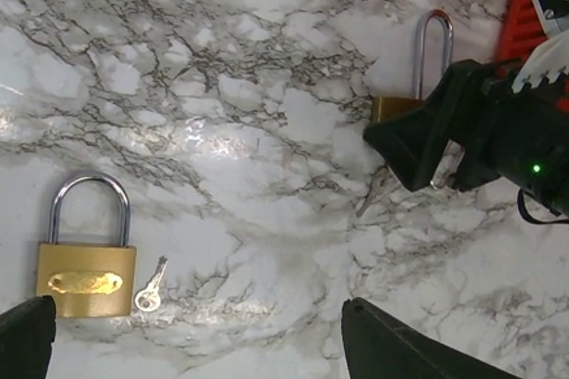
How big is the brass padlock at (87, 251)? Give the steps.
Actual size ≈ 9.9 cm
Edge pixels: (83, 317), (92, 173)
Apparent size = √((92 - 83)² + (317 - 173)²) = 144 px
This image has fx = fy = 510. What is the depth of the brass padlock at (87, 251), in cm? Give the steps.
Distance from the camera = focal length × actual size / apparent size = 510 × 9.9 / 144 = 35.1 cm
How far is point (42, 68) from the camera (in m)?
0.33
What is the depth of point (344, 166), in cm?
44.7
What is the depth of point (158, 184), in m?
0.38
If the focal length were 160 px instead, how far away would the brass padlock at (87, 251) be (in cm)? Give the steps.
Distance from the camera = focal length × actual size / apparent size = 160 × 9.9 / 144 = 11.0 cm
